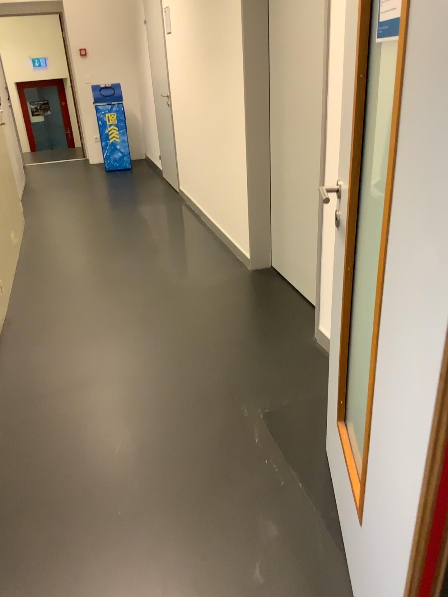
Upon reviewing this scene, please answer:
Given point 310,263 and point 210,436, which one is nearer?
point 210,436

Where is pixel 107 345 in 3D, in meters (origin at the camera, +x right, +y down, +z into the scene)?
(-0.62, 0.29, 2.66)

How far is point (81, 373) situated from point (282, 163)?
168 cm

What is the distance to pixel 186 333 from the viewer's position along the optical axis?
2732mm

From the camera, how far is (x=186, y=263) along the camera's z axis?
3666mm

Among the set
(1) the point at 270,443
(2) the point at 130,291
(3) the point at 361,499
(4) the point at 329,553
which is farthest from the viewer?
(2) the point at 130,291

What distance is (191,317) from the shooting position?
2.90 meters

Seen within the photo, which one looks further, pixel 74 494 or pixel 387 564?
pixel 74 494

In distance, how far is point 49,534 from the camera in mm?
1602

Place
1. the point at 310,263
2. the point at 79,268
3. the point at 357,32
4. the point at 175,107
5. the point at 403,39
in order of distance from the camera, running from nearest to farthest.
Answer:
the point at 403,39
the point at 357,32
the point at 310,263
the point at 79,268
the point at 175,107

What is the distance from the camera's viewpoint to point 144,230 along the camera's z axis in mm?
4402

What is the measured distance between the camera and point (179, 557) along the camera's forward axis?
4.95 ft

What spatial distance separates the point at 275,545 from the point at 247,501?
19cm

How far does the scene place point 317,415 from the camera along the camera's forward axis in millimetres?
2062

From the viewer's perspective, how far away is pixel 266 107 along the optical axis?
3.06 m

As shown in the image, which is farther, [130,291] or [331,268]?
[130,291]

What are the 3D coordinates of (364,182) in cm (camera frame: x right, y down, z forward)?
(35, -27, 122)

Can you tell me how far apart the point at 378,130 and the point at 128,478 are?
1.43 meters

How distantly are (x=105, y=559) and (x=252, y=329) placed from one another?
147 centimetres

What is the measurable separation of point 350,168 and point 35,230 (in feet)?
12.4

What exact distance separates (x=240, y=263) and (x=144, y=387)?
1564 mm

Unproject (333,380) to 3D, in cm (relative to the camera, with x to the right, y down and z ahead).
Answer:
(36, 29, 161)

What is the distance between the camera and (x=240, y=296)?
3123 millimetres
